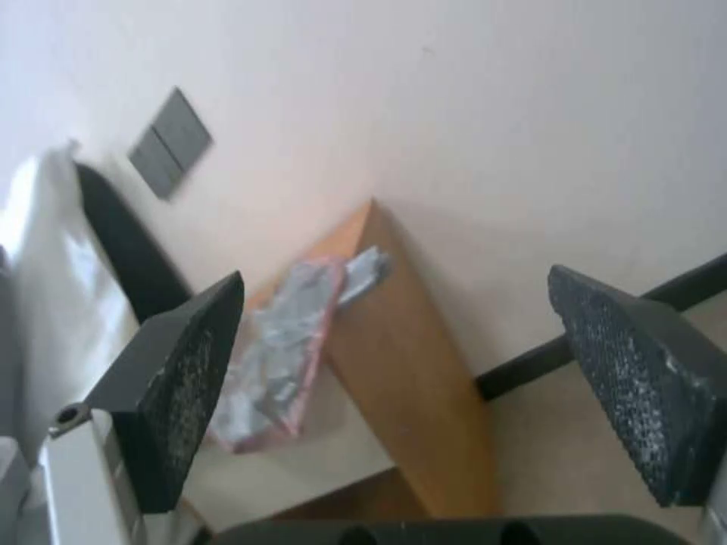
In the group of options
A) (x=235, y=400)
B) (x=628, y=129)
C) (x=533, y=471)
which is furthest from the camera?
(x=533, y=471)

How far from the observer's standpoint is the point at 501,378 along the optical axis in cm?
80.1

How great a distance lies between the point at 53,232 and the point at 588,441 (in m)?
1.032

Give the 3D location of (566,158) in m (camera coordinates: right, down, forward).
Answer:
(0.330, -0.140, 0.600)

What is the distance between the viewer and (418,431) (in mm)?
524

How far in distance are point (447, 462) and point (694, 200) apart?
51.8 centimetres

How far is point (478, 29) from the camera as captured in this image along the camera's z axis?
1.743 feet

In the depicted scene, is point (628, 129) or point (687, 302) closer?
point (628, 129)

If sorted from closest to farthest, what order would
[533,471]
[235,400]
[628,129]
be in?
[235,400] < [628,129] < [533,471]

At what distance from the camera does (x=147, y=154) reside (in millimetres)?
723

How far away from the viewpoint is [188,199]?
75.2 cm

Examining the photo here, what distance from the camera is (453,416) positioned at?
64.6cm

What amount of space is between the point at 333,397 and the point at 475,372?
47.3cm

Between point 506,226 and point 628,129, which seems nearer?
point 628,129

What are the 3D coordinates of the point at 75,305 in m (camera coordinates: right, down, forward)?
(-0.551, 0.047, 0.688)

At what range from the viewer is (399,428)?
0.485 m

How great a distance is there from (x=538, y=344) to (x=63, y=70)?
1.001 m

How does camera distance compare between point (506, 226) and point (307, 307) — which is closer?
point (307, 307)

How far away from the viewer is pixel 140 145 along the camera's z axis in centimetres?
71.6

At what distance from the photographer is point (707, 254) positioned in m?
0.643

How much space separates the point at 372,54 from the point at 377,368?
1.183ft

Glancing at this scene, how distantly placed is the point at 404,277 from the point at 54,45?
2.265 feet

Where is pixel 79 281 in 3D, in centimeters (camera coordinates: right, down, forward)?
(-55.0, 1.3, 69.8)
